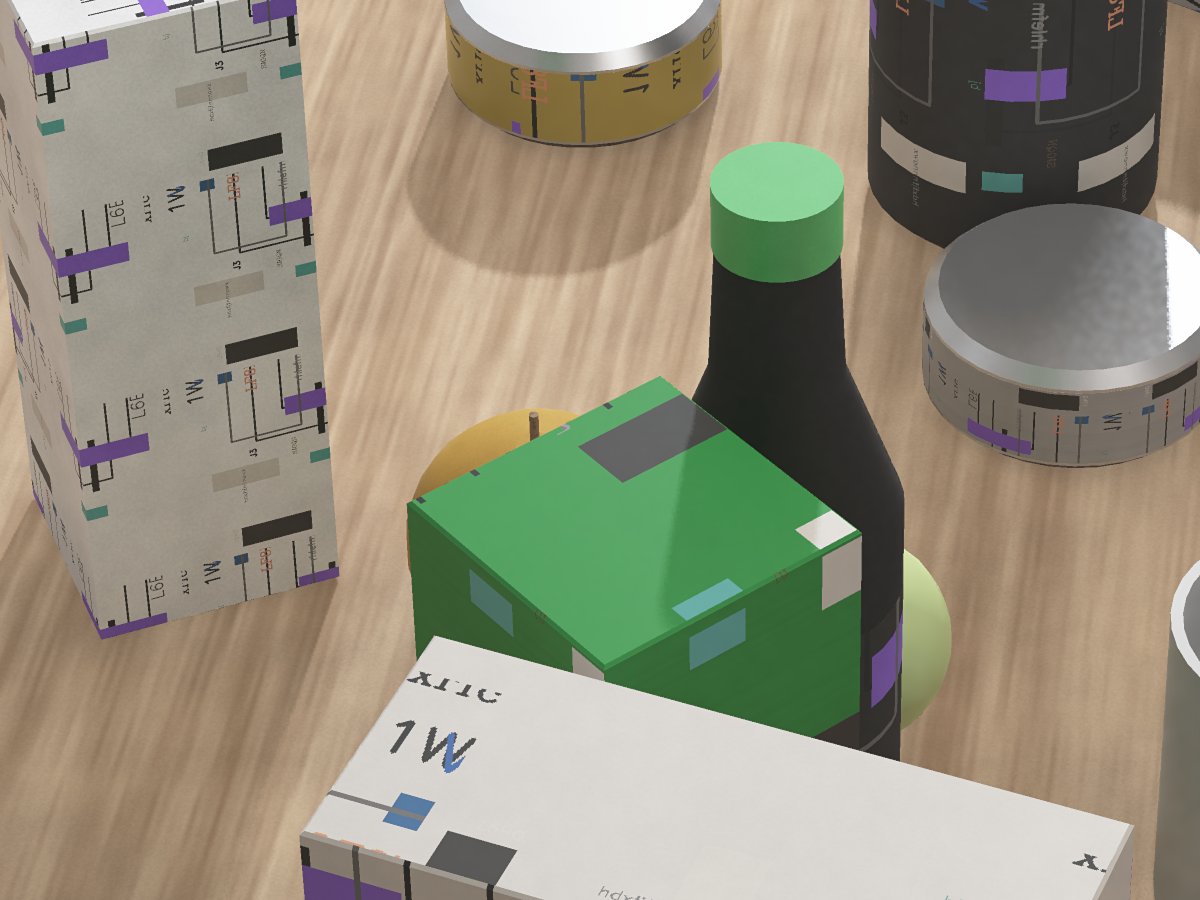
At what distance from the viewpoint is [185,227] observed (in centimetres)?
127.3

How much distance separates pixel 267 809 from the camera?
1.29 metres

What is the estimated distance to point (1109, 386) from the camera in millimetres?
1371

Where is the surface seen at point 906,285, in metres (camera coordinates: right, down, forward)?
(0.090, -0.048, 1.460)

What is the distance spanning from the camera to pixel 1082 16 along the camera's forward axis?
1.41 m

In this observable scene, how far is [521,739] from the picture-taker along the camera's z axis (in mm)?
1003

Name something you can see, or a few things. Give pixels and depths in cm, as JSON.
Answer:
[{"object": "can", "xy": [1066, 335], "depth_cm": 138.4}]

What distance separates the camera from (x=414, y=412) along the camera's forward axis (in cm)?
142.0

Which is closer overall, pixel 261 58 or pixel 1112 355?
pixel 261 58

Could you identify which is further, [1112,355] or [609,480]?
[1112,355]

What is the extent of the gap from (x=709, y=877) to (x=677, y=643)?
92 mm

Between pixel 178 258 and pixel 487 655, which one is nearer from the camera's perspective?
pixel 487 655

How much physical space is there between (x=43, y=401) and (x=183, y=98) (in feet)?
0.41

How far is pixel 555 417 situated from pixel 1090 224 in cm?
19.4

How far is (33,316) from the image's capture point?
4.330 ft

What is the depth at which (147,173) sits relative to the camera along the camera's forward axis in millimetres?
1259

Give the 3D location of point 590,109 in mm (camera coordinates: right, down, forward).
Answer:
(-3, -103, 1503)

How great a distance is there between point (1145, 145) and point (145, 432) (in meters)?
0.33
